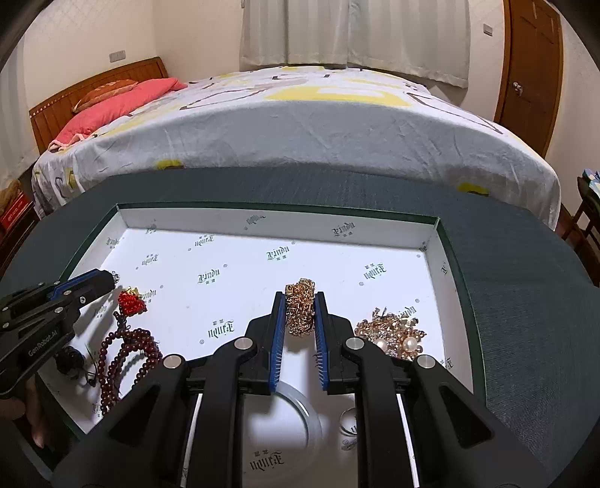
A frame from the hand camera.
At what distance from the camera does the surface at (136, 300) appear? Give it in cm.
14.6 cm
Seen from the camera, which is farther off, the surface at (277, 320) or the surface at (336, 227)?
the surface at (336, 227)
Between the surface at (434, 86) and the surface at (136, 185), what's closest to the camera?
the surface at (136, 185)
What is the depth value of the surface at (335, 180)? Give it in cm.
30.5 cm
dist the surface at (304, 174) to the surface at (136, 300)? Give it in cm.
26.3 cm
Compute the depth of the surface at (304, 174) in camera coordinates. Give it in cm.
32.0 cm
